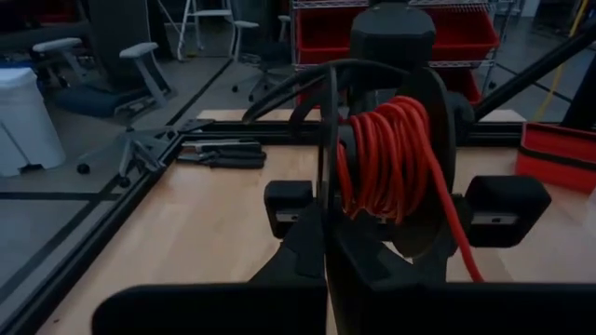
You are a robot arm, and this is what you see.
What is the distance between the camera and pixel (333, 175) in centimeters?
9.7
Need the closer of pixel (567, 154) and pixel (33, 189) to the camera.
pixel (567, 154)
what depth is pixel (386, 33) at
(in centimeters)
21.4
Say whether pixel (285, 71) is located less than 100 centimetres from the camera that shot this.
no
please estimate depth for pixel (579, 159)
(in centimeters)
41.8
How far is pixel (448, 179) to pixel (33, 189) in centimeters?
242.2
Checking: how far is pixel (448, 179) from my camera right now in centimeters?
10.3
